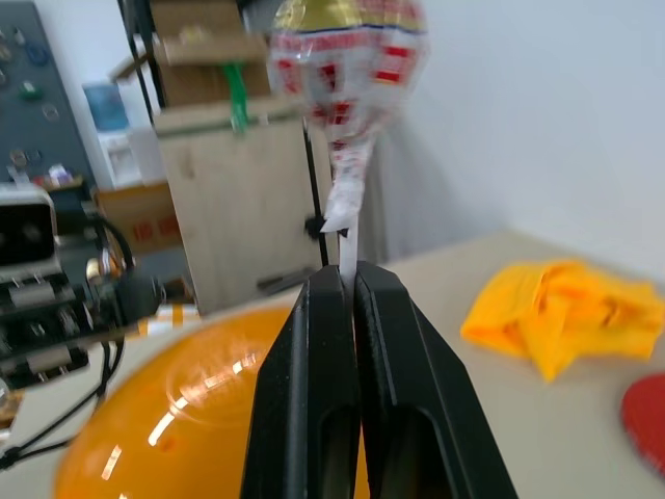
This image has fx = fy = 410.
**What is the depth value of pixel (437, 367)?
[A] 3.2 cm
[B] 6.3 cm**
B

**What is the depth value of pixel (616, 337)?
[A] 16.1 cm
[B] 9.8 cm
[C] 43.5 cm
[D] 26.5 cm**
C

**What is the depth value of pixel (360, 288)?
[A] 8.3 cm
[B] 3.8 cm
[C] 1.8 cm**
A

**What is the depth value of pixel (397, 75)?
[A] 10.3 cm
[B] 2.5 cm
[C] 21.1 cm
[D] 5.1 cm**
A

